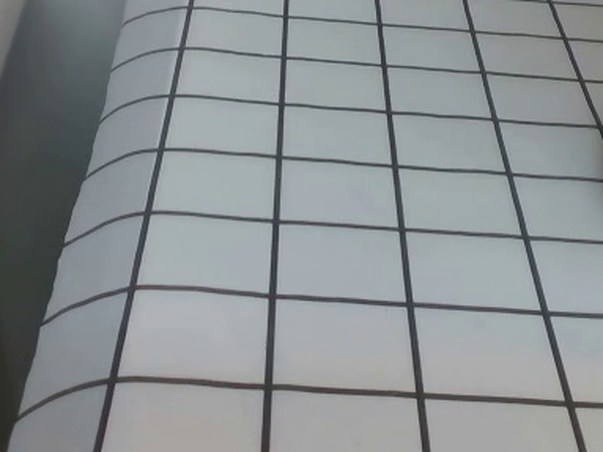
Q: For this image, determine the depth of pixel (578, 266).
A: roughly 36.3 centimetres
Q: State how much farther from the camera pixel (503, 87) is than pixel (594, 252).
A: roughly 9.0 centimetres
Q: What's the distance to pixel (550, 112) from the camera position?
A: roughly 44.6 centimetres
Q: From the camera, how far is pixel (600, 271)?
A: roughly 36.1 centimetres
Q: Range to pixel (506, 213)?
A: roughly 38.5 centimetres
